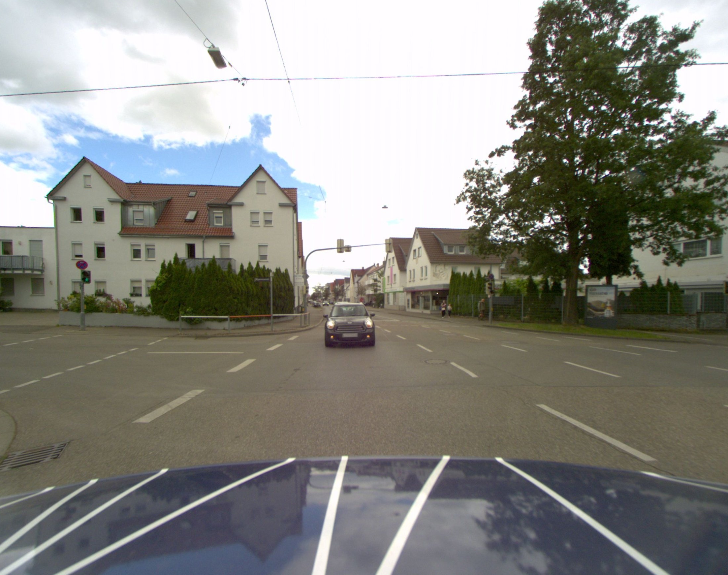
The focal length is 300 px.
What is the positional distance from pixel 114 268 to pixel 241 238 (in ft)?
33.7

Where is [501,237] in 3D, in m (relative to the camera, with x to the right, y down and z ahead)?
(9.50, -3.39, 21.89)

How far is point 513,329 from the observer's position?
18.8 metres

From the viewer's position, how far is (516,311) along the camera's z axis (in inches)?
935

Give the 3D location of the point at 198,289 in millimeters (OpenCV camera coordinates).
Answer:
(-8187, 113, 14317)

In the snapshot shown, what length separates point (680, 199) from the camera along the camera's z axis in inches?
545

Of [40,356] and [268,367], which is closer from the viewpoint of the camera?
[268,367]

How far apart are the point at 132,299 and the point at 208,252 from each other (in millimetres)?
7122

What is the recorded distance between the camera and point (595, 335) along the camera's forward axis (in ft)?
52.0

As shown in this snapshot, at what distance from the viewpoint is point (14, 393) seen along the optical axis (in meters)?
5.15

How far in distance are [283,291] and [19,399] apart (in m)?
16.2

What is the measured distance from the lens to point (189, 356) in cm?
910

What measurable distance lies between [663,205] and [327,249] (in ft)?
59.6

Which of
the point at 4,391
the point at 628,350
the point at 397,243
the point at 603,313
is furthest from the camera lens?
the point at 397,243

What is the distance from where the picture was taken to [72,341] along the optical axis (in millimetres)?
10890

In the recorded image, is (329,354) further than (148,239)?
No

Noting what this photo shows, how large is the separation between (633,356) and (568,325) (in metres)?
7.90

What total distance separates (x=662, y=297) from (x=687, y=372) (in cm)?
1524

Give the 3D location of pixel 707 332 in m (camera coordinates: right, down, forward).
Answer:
(20.86, 2.79, 19.65)

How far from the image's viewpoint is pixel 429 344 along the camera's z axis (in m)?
11.3

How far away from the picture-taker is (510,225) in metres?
20.4

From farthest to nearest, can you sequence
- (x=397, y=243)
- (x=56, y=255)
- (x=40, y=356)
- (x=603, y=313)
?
(x=397, y=243), (x=56, y=255), (x=603, y=313), (x=40, y=356)

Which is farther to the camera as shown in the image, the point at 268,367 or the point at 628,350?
the point at 628,350
